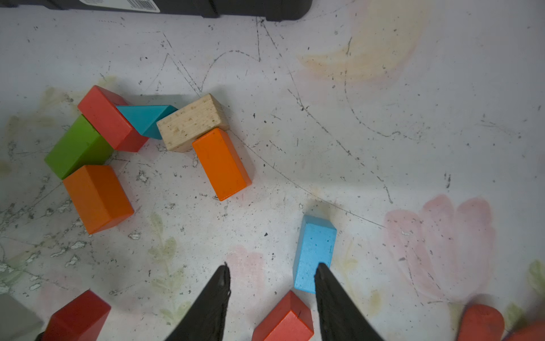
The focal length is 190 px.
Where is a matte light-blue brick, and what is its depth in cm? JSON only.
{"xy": [314, 250], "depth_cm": 17.3}
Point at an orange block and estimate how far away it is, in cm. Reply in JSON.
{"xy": [220, 162], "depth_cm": 18.0}
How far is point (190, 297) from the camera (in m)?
0.212
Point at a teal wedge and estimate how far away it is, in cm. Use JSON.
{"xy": [144, 119], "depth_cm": 18.6}
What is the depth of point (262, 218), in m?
0.206
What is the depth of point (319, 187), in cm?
20.1
